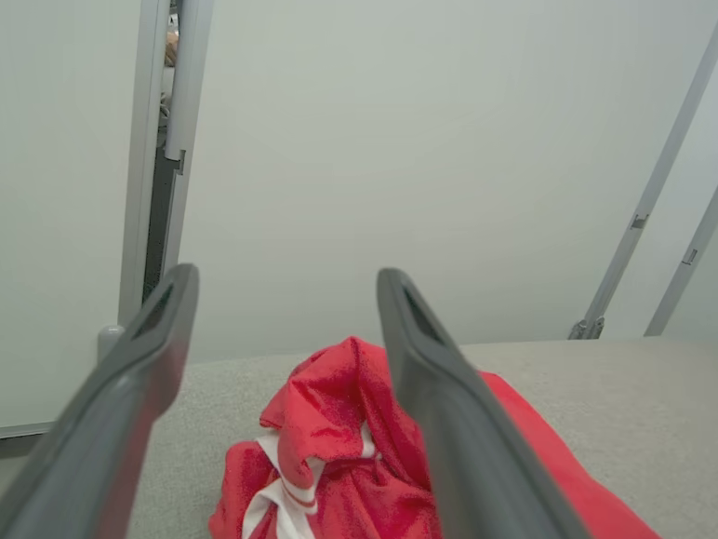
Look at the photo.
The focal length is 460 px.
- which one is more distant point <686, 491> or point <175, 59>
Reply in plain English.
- The more distant is point <175, 59>.
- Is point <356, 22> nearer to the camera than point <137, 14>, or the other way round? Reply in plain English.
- That's point <137, 14>.
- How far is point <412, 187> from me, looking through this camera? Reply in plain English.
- Roughly 30.9 inches.
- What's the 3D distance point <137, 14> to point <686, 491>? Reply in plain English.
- I'd say 27.3 inches.
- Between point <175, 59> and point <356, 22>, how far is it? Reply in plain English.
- Close to 9.8 inches.
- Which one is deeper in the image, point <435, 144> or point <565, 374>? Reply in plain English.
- Farther: point <435, 144>
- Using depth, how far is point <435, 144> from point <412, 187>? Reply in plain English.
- That's roughly 3.1 inches.
